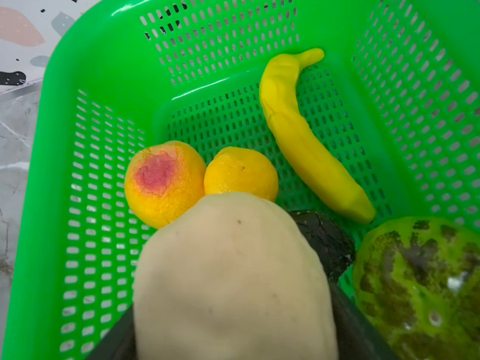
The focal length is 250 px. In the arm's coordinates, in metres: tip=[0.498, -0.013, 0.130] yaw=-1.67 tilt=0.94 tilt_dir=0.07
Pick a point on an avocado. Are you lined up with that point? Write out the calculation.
Avocado: pixel (320, 239)
Where the gripper would land if lowered straight down: (270, 290)
Error right in the picture ≈ 0.036 m
Error up in the picture ≈ 0.026 m
Picture right, in the arm's axes = (cos(yaw), sin(yaw)) = (cos(-1.67), sin(-1.67)) = (-0.099, -0.995)
Picture up, in the arm's axes = (-sin(yaw), cos(yaw)) = (0.995, -0.099)
Move = error right * picture right + error up * picture up = 0.036 * (-0.099, -0.995) + 0.026 * (0.995, -0.099) = (0.022, -0.038) m
New position = tip + move = (0.498, -0.013) + (0.022, -0.038) = (0.520, -0.051) m
Length of the move = sqrt(0.022^2 + (-0.038)^2) = 0.044 m
Lined up (within 0.02 m)? 0.044 >= 0.02, so no
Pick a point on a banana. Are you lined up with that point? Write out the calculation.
Banana: pixel (301, 141)
Where the gripper would land if lowered straight down: (270, 290)
Error right in the picture ≈ 0.032 m
Error up in the picture ≈ 0.093 m
Picture right, in the arm's axes = (cos(yaw), sin(yaw)) = (cos(-1.67), sin(-1.67)) = (-0.099, -0.995)
Picture up, in the arm's axes = (-sin(yaw), cos(yaw)) = (0.995, -0.099)
Move = error right * picture right + error up * picture up = 0.032 * (-0.099, -0.995) + 0.093 * (0.995, -0.099) = (0.089, -0.041) m
New position = tip + move = (0.498, -0.013) + (0.089, -0.041) = (0.587, -0.054) m
Length of the move = sqrt(0.089^2 + (-0.041)^2) = 0.098 m
Lined up (within 0.02 m)? 0.098 >= 0.02, so no
